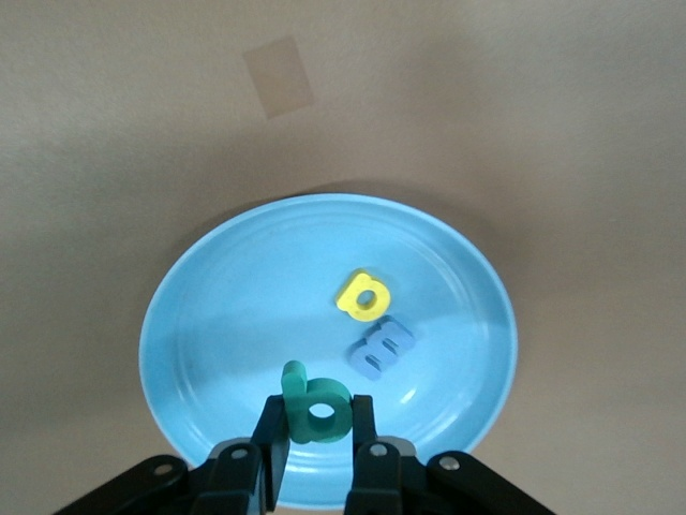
### Which is at less depth: the point at (87, 477) or the point at (49, 238)?
The point at (49, 238).

